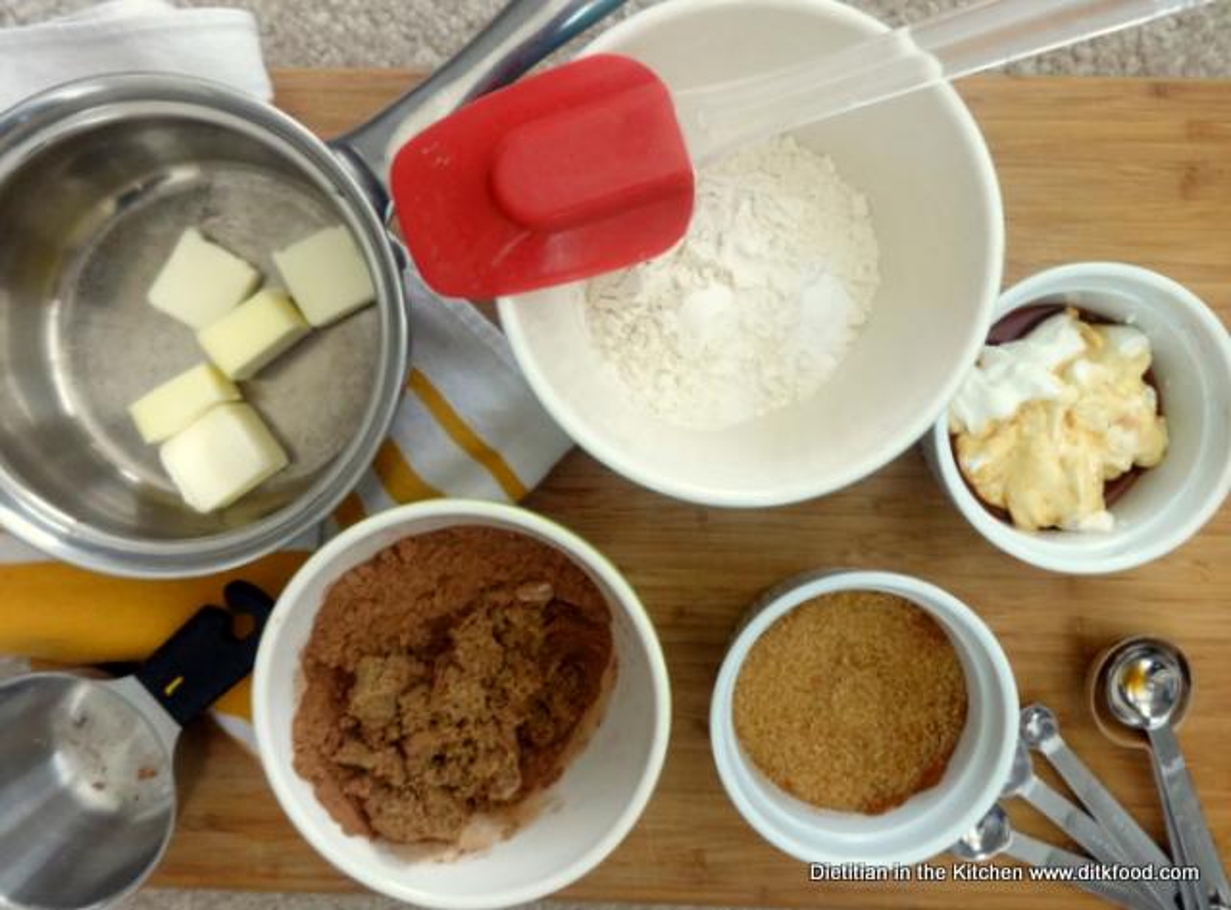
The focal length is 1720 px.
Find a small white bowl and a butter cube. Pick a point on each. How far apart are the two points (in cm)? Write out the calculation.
Small white bowl: at (926, 807), depth ~ 53.4 cm
Butter cube: at (222, 456), depth ~ 53.5 cm
Offset in the image plane ~ 24.4 cm
Depth offset = 53.5 - 53.4 = 0.1 cm
Straight-line distance = sqrt(offset in the image plane**2 + depth offset**2) = sqrt(24.4**2 + 0.1**2) = 24.4 cm
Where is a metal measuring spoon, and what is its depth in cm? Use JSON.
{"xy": [1093, 791], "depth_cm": 55.3}
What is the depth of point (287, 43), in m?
0.585
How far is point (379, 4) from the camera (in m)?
0.583
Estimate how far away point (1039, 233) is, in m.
0.543
